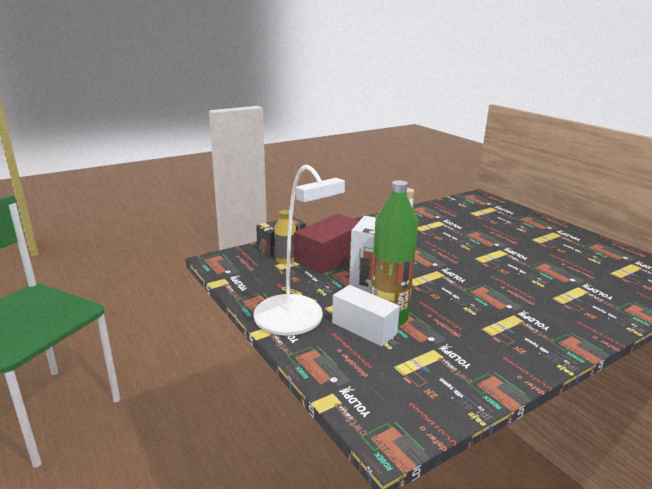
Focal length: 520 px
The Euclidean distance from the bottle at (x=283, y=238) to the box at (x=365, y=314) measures thirty-eight centimetres.
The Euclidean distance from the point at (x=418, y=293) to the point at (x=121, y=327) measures one hundred ninety-five centimetres.
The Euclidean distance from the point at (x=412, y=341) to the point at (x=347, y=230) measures forty centimetres.
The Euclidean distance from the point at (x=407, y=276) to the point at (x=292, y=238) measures thirty-eight centimetres.
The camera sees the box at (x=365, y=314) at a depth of one hundred five centimetres.
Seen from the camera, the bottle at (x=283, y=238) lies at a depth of one hundred thirty-four centimetres.
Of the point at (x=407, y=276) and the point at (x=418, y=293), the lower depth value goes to the point at (x=407, y=276).
